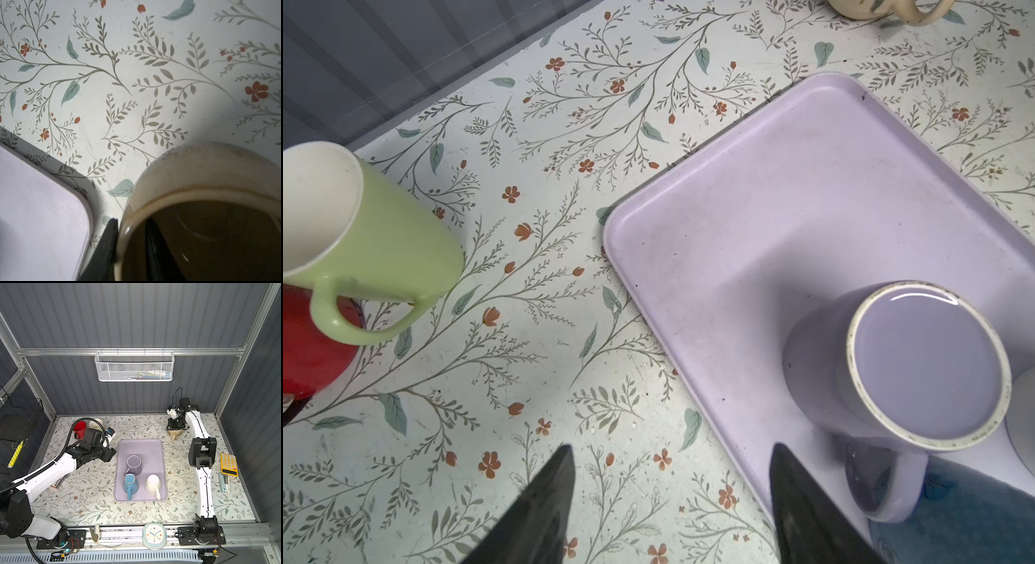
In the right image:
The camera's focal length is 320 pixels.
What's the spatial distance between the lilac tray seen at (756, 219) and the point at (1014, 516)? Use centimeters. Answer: 21.2 cm
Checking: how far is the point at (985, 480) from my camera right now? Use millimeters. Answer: 162 mm
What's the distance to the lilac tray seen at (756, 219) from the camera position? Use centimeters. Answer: 26.6 cm
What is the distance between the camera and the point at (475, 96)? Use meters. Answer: 0.339 m
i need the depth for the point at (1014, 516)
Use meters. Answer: 0.136 m
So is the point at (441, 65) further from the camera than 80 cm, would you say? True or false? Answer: False
